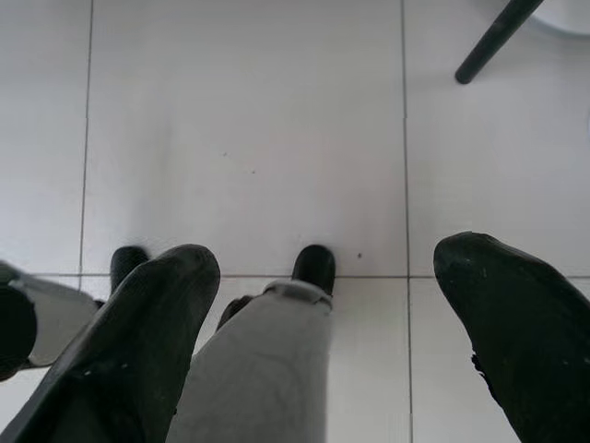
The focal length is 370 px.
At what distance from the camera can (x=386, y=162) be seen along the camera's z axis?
613 millimetres

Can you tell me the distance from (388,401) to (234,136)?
19.75 inches

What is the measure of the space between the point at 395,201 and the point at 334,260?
14.0 cm

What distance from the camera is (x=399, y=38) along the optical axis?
614 millimetres

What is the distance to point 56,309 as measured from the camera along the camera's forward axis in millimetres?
362

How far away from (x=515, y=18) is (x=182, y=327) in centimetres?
51.1

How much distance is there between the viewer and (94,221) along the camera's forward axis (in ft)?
2.123

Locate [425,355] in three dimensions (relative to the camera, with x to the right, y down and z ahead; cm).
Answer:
(20.9, 22.2, 59.3)

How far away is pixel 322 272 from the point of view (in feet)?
1.906

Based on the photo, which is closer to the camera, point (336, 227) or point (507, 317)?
point (507, 317)

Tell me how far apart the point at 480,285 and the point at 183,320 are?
6.5 centimetres

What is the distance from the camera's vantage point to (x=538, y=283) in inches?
2.73

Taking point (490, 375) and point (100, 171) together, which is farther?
point (100, 171)

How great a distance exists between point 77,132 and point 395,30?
0.573 m

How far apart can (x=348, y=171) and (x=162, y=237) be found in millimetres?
335

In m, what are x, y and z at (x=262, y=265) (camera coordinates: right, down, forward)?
(-0.055, 0.081, 0.624)

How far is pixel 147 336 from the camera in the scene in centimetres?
6.4

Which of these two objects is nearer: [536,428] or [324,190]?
[536,428]

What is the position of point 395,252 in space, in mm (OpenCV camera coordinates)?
(163, 58, 606)

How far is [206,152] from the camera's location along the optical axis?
0.635 metres

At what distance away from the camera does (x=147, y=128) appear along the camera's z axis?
25.35 inches
